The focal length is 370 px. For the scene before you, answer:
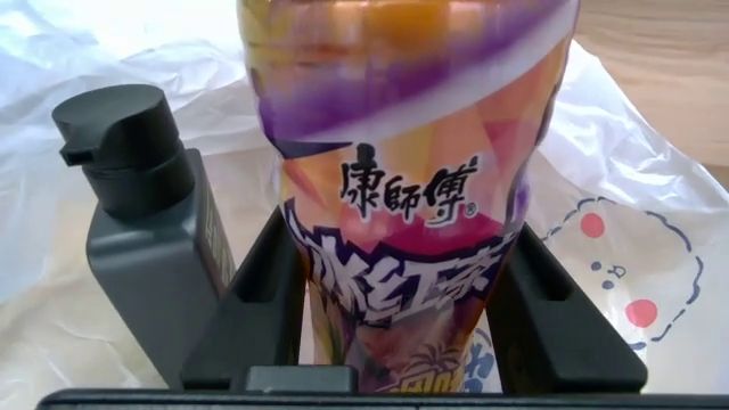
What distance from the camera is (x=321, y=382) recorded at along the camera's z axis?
0.202 ft

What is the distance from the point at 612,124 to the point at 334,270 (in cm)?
12.6

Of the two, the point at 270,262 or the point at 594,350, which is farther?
the point at 270,262

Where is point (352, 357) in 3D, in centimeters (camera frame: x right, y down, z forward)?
(-0.2, 3.9, 9.6)

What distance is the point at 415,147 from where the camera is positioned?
60mm

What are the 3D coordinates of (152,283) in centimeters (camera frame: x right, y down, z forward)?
(-6.8, 2.5, 12.1)

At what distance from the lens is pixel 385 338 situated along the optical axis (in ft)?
0.30

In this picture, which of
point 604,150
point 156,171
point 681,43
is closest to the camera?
point 156,171

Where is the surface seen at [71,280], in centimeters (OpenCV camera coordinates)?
(-14.6, 3.8, 18.7)

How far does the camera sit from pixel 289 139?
0.07 meters

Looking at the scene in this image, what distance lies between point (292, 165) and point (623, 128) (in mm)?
136

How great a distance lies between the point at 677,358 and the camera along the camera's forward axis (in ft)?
0.39

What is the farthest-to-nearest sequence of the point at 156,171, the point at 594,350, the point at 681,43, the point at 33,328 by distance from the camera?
the point at 681,43
the point at 33,328
the point at 156,171
the point at 594,350

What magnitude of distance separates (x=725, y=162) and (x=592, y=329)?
37.5cm

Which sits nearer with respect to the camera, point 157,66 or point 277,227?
point 277,227

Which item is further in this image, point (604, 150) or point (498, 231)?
point (604, 150)

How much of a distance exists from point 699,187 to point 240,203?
0.24 meters

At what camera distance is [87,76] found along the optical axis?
150 mm

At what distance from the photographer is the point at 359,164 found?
6.3cm

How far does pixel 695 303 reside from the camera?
122 mm

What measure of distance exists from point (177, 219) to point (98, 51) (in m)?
0.08

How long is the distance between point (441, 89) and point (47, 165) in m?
0.18

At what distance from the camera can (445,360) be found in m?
0.10
